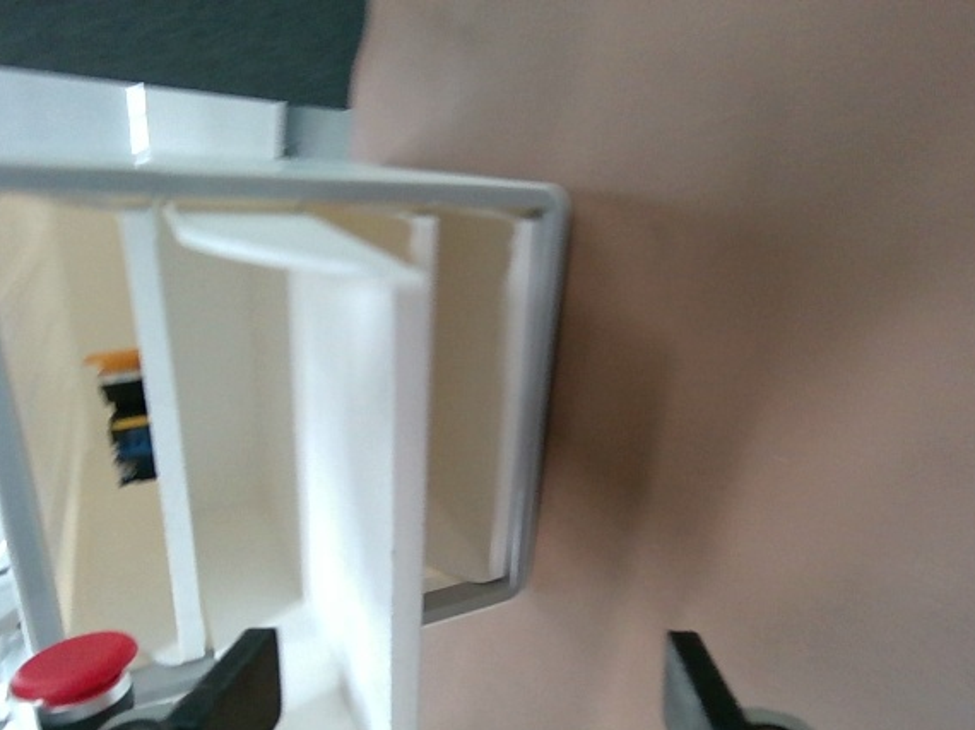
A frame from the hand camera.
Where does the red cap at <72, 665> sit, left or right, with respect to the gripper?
left
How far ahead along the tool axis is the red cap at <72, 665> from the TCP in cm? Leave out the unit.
8
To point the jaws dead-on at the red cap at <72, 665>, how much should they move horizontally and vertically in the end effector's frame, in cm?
left 16 and down 4
